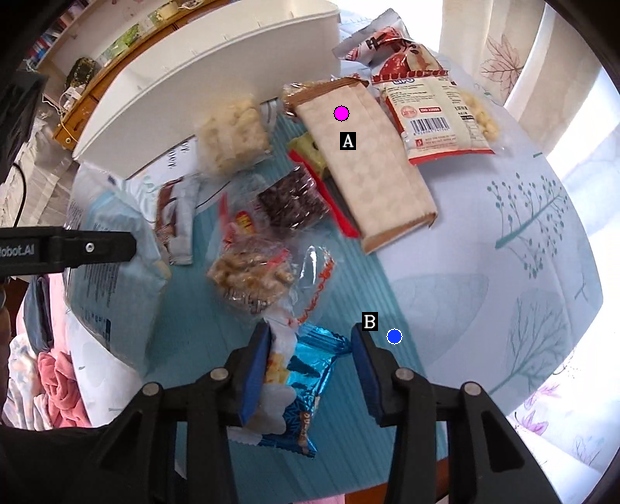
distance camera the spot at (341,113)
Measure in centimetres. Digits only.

13.8

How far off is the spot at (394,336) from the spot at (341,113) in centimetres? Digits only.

15.3

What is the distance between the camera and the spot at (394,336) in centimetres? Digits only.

14.0

